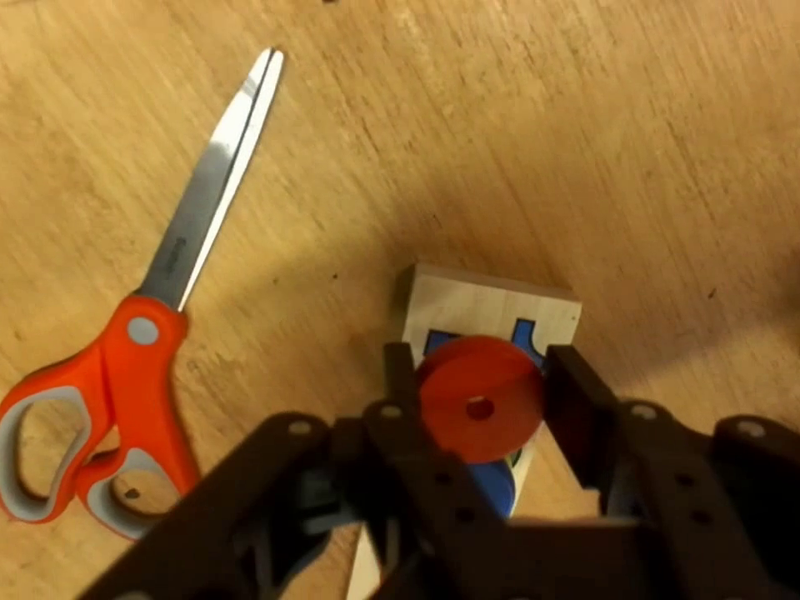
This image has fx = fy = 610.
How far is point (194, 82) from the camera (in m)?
0.181
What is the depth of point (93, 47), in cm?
17.9
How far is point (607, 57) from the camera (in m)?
0.173
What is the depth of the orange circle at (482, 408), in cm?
16.8
